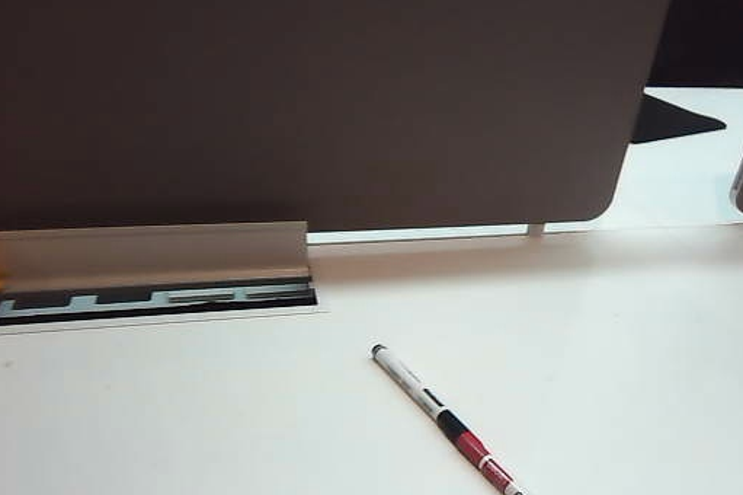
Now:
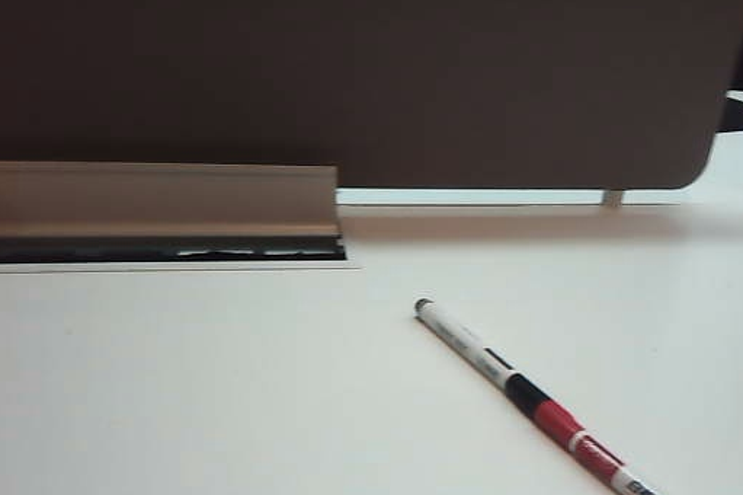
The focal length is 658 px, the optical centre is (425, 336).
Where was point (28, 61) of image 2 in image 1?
[46, 150]
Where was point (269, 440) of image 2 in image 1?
[271, 471]
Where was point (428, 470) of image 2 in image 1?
[381, 489]
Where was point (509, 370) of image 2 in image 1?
[440, 407]
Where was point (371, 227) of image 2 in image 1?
[336, 268]
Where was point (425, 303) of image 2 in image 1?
[380, 348]
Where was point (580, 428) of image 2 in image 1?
[487, 453]
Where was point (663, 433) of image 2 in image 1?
[546, 451]
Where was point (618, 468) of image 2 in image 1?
[509, 482]
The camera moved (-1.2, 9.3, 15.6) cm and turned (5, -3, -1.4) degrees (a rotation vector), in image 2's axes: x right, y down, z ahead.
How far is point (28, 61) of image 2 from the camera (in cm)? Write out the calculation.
In image 1: (46, 150)
Lens distortion: small
Corrected for the turn = (46, 150) rotated by (-5, 3, 1.4) degrees = (101, 207)
Shift in y = 207 − 61 = 146 px
Pixels from centre = 207 − 336 = -129 px
Depth = (focal length × move down − pixels from centre × move ahead) ÷ shift = (658 × 9.3 − (-129) × 15.6) ÷ 146 = (6119.4 − (-2012.4)) ÷ 146 = 8131.8 ÷ 146 = 55.7 cm
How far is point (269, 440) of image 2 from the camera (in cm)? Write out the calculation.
In image 1: (271, 471)
Lens distortion: small
Corrected for the turn = (271, 471) rotated by (-5, 3, 1.4) degrees = (300, 527)
Shift in y = 527 − 440 = 87 px
Pixels from centre = 527 − 336 = 191 px
Depth = (focal length × move down − pixels from centre × move ahead) ÷ shift = (658 × 9.3 − 191 × 15.6) ÷ 87 = (6119.4 − 2979.6) ÷ 87 = 3139.8 ÷ 87 = 36.1 cm
